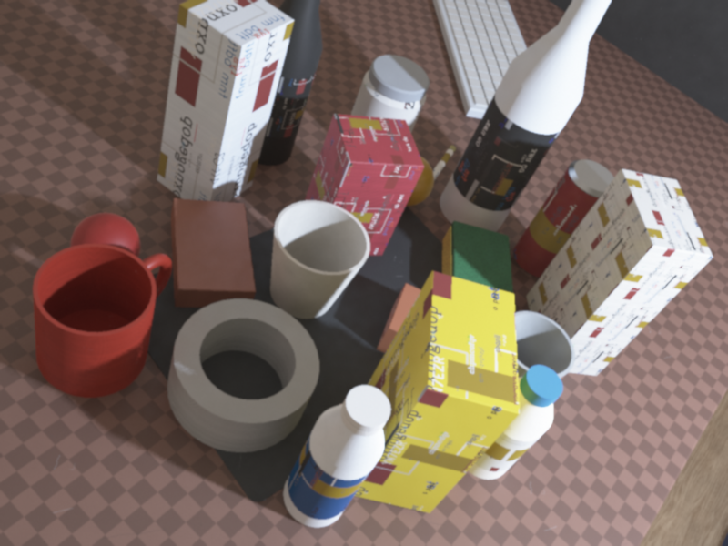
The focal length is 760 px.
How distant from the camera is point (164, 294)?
2.183 feet

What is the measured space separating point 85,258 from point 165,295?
0.100m

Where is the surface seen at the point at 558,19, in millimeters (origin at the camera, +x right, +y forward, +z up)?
(318, 1237, 415)

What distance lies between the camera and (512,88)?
2.353 ft

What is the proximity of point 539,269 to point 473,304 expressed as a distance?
29.7 centimetres

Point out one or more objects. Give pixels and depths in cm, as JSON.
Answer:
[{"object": "cup", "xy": [318, 248], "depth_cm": 71.1}, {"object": "box", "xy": [210, 253], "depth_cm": 67.6}]

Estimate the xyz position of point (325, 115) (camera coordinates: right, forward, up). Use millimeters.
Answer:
(-46, 897, 187)

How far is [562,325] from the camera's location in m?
0.722

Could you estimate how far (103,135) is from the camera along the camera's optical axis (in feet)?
2.522

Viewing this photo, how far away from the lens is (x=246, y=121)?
681mm

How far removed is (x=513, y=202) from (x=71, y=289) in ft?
1.504

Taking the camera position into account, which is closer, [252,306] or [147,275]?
[147,275]

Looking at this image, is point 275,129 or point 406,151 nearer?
point 406,151

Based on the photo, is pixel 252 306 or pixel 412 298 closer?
pixel 252 306

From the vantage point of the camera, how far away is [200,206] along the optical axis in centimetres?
70.9

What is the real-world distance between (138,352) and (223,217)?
7.03 inches

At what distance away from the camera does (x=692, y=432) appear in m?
0.749

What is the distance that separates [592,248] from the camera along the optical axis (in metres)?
0.690
